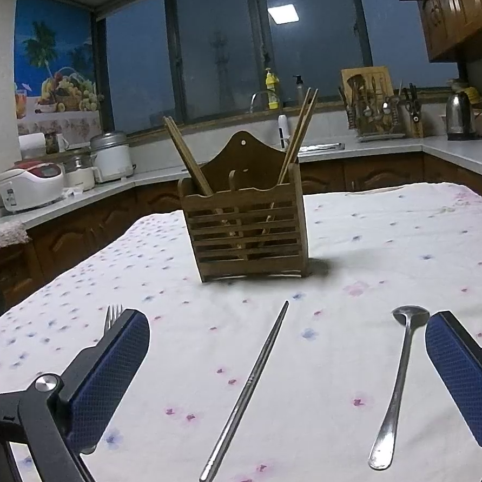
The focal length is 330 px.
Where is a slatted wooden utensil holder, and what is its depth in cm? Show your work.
Position in the image: (246, 228)
Opposite edges: (234, 134), (249, 275)
Size in the image = √((249 - 234)² + (275 - 134)²) = 142 px
Real size ≈ 19.1 cm
Depth = focal length · real size / size in the image = 330 · 19.1 / 142 = 44.4 cm
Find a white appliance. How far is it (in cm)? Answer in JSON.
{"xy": [30, 184], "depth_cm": 113.6}
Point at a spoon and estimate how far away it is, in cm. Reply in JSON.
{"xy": [411, 316], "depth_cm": 27.8}
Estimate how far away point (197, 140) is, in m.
2.076
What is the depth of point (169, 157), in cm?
213.4
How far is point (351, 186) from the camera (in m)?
1.462
